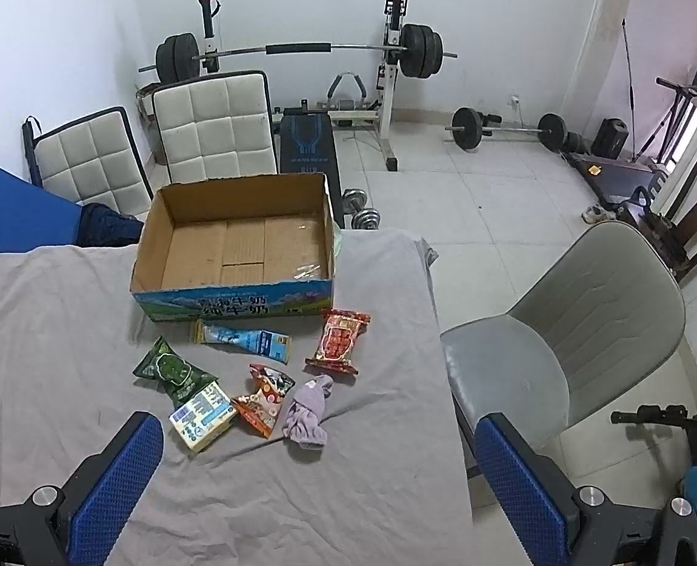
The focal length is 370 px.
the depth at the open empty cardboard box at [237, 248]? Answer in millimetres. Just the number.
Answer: 685
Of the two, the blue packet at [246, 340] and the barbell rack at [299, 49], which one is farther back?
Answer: barbell rack
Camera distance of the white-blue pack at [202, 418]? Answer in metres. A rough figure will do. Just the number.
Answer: 0.46
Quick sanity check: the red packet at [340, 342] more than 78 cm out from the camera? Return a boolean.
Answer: False
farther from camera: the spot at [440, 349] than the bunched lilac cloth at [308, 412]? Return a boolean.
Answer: True
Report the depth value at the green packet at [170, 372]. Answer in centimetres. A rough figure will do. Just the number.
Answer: 50
